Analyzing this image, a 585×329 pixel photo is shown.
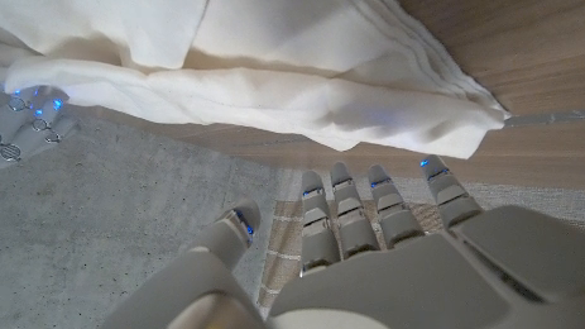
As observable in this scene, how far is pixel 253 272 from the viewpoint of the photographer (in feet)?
3.156

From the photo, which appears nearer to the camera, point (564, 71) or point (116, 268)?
point (564, 71)

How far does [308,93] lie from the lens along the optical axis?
17.4cm

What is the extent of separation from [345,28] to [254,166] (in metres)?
0.847

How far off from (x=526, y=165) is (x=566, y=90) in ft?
0.610

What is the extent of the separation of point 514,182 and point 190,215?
0.789 m

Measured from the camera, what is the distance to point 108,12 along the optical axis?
0.176 metres

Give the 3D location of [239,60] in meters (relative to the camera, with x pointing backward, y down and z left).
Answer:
(-0.184, -0.060, 0.033)

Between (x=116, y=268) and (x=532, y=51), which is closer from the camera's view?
(x=532, y=51)

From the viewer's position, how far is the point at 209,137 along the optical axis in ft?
2.073

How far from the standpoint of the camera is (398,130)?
0.183 meters

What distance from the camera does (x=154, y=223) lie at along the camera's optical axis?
0.801 m

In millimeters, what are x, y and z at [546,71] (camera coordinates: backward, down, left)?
(-142, -44, -132)

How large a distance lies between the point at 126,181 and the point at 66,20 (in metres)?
0.651

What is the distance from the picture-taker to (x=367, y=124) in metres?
0.182

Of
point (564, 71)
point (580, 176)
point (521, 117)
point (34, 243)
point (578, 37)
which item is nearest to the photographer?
point (578, 37)

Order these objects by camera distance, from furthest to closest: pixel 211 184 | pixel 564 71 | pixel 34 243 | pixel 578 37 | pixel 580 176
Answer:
pixel 211 184
pixel 34 243
pixel 580 176
pixel 564 71
pixel 578 37

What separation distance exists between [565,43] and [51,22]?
29.0 centimetres

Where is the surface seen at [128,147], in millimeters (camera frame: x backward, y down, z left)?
(-768, -39, 430)

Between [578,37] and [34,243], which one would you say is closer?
[578,37]

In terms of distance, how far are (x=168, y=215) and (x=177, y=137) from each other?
217mm

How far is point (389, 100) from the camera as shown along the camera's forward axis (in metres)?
0.174

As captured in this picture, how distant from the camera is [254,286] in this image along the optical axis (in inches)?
38.06
